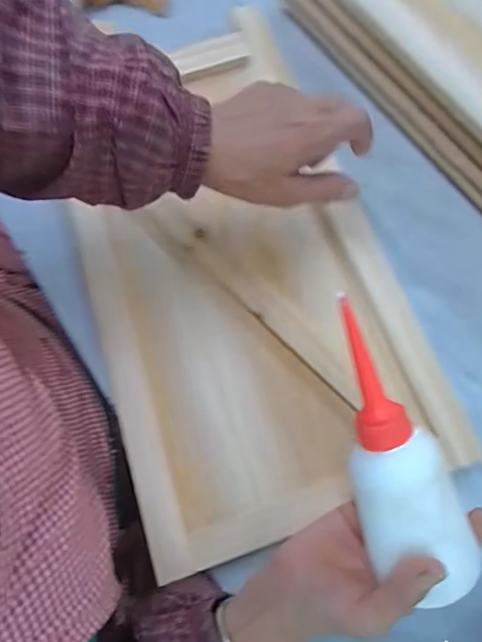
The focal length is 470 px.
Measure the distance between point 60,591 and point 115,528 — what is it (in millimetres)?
134

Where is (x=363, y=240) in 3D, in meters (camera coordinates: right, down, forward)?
(0.106, -0.067, 0.403)

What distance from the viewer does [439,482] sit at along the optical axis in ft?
0.753

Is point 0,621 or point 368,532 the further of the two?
point 368,532

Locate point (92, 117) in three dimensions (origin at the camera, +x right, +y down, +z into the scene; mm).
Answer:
(-75, -104, 273)

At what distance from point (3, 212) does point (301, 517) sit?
1.199 ft

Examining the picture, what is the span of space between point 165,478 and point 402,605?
0.199 metres

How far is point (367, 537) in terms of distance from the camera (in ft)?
0.798

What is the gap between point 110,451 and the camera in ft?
1.275

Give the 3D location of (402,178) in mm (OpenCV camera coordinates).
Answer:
(146, -126, 430)

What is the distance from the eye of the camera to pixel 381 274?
1.300ft

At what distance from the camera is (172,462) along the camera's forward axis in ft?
1.208

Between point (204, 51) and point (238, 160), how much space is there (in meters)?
0.216

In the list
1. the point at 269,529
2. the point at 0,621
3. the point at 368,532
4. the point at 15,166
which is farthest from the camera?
the point at 269,529

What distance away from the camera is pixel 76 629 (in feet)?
0.783

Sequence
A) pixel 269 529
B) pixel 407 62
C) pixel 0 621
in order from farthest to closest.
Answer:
pixel 407 62 → pixel 269 529 → pixel 0 621

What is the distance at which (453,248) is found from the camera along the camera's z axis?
1.325 ft

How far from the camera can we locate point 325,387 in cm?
36.4

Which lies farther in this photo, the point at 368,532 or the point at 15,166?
the point at 15,166

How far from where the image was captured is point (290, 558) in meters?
0.293

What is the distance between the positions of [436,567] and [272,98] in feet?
0.958

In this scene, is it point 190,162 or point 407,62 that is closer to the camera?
point 190,162

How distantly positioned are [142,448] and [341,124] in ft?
0.902
